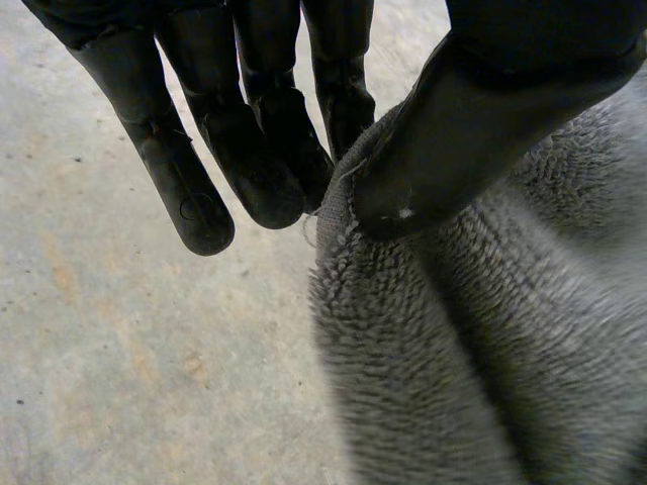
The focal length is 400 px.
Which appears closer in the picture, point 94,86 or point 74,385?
point 74,385

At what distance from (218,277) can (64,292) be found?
0.652 feet

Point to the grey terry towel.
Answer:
(485, 345)

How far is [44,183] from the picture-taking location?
0.547m

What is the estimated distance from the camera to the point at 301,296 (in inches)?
22.68

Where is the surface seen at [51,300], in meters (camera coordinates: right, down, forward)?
(-0.356, 0.071, 0.512)

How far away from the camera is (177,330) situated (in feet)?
1.745

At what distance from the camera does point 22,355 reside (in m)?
0.491

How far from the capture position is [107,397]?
497mm

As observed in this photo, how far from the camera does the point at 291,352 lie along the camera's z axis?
0.553 meters

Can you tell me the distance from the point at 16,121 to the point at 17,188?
103 millimetres

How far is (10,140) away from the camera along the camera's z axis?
0.552 m

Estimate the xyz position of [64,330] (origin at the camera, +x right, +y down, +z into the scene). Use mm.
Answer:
(-335, 110, 506)

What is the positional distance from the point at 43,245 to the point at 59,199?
66 millimetres

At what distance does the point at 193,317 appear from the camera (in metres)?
0.540

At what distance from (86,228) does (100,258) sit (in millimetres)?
47
